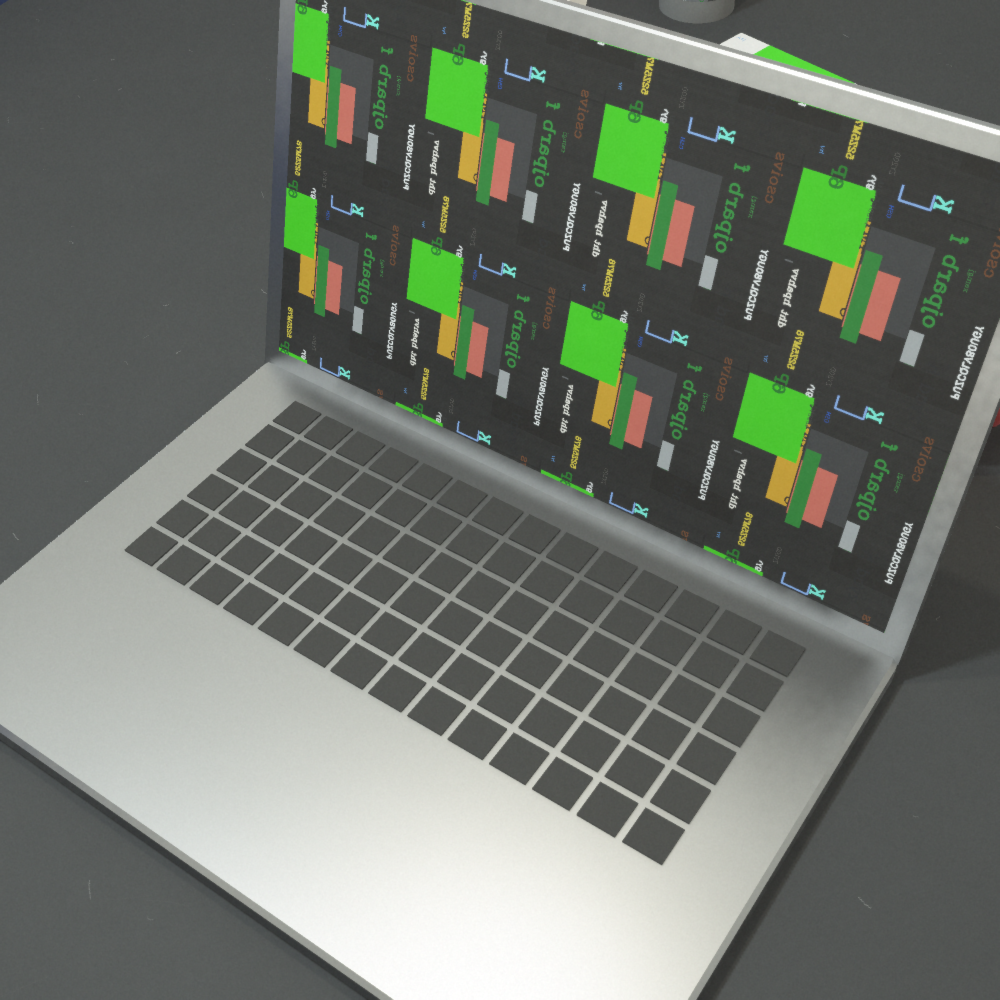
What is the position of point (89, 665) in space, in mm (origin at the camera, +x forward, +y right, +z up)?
(532, -162, -65)

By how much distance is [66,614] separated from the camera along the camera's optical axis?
1.805 feet

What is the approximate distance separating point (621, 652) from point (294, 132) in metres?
0.266

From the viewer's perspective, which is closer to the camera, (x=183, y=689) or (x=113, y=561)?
(x=183, y=689)

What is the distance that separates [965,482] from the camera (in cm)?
47.6

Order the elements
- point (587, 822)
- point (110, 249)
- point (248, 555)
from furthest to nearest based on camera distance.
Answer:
point (110, 249), point (248, 555), point (587, 822)

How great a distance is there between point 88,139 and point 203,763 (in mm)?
474

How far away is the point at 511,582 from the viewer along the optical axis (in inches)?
21.79

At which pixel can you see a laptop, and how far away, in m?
(534, 501), 0.584 m

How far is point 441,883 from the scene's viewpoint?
0.463 meters

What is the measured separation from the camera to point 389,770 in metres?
0.494

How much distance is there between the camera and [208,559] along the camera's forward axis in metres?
0.567

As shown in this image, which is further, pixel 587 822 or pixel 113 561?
pixel 113 561

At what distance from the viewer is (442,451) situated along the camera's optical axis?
0.607 meters

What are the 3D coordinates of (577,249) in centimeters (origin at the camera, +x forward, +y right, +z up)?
(52.8, 3.0, 9.8)

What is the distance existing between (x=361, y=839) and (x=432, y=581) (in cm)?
11.9

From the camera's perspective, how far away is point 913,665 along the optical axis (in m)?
0.533

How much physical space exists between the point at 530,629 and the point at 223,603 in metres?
0.127
